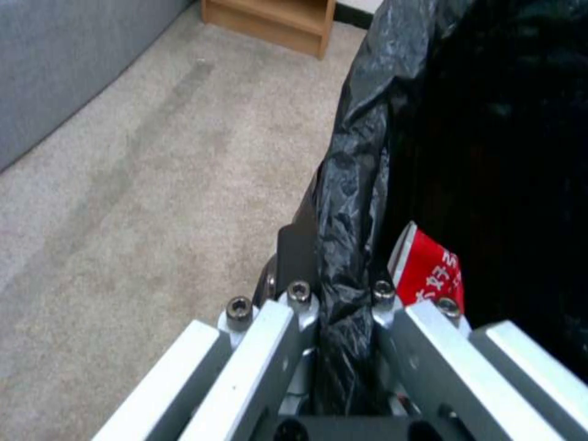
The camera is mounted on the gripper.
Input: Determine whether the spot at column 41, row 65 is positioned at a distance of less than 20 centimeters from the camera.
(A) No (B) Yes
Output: (A) No
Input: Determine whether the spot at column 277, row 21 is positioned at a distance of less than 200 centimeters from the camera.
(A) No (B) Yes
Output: (B) Yes
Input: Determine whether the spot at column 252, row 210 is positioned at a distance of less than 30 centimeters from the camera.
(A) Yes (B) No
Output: (B) No
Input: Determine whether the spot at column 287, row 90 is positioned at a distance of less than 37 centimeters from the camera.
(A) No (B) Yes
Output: (A) No
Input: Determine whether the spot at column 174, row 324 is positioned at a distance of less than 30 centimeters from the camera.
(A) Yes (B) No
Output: (B) No
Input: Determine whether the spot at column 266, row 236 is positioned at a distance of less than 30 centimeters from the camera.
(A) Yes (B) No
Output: (B) No
